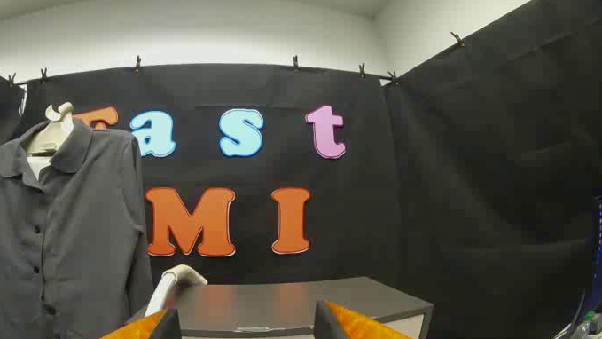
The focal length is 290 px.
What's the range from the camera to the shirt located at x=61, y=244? The shirt located at x=61, y=244 sits about 16.4 in away.
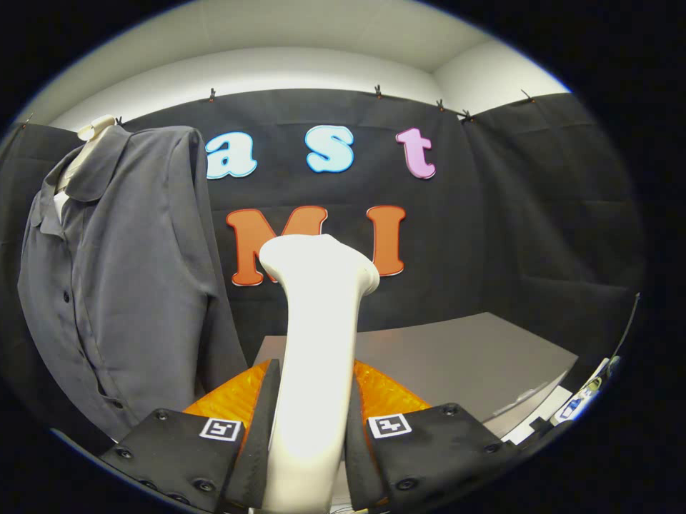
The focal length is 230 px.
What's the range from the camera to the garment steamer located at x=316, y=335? The garment steamer located at x=316, y=335 sits about 4.4 in away.
